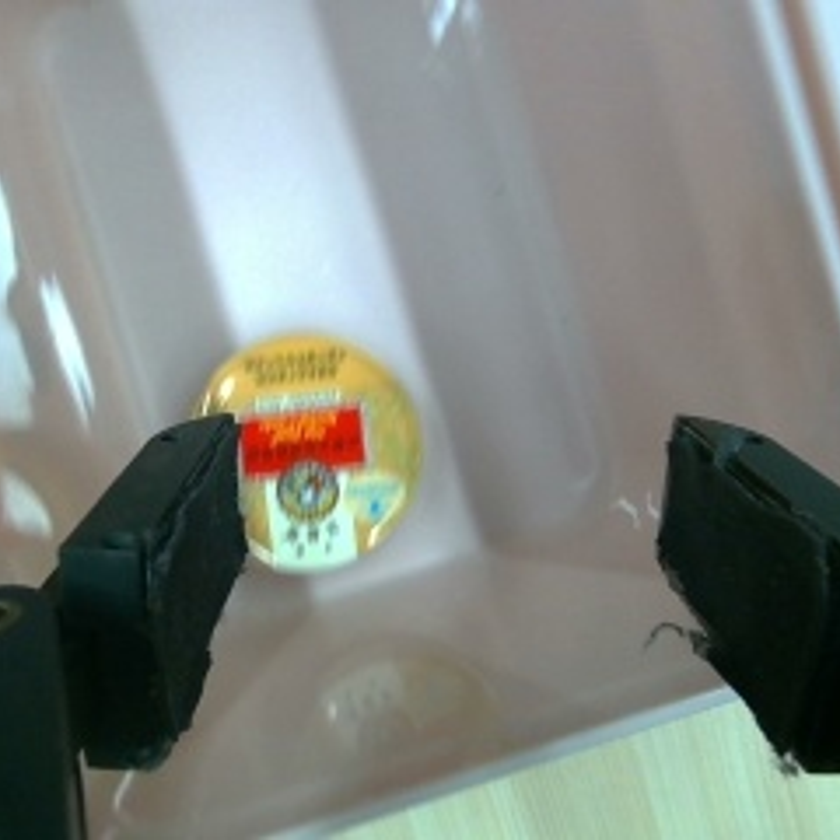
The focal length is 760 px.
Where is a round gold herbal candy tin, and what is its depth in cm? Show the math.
Pixel: (316, 397)
Endpoints: (277, 340), (360, 552)
Span in the image = √((360 - 277)² + (552 - 340)²) = 228 px
True span ≈ 6.6 cm
Depth = focal length × true span / span in the image = 760 × 6.6 / 228 = 22.0 cm
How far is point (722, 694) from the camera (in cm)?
12.5
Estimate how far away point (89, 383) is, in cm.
24.1
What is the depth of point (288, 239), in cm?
24.5
